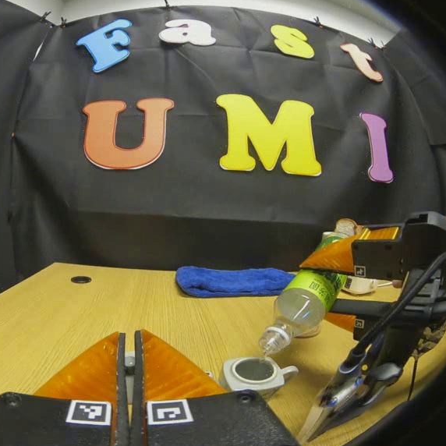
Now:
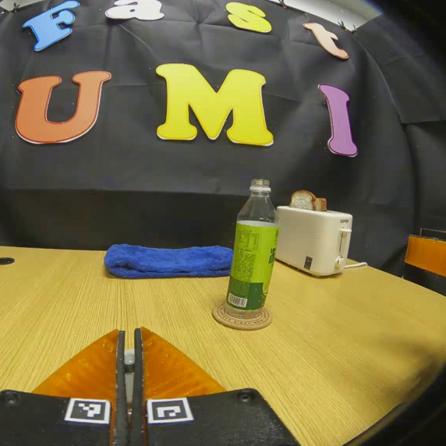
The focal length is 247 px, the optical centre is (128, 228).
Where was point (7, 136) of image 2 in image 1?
[76, 159]
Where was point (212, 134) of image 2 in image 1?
[268, 165]
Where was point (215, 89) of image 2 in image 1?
[270, 120]
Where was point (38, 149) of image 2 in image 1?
[109, 174]
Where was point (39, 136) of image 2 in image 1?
[109, 161]
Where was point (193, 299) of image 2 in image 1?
[257, 316]
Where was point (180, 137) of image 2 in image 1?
[240, 168]
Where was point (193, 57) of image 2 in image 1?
[249, 87]
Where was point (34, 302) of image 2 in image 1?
[127, 320]
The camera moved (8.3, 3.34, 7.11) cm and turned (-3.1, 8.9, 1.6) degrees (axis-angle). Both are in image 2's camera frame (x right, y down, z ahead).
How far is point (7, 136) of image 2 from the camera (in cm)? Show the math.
Match in image 1: (76, 159)
Lens distortion: too large to triangulate
Estimated depth ≈ 68.1 cm
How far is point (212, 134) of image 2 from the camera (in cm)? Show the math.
Match in image 1: (268, 165)
Lens distortion: too large to triangulate
Estimated depth ≈ 62.0 cm
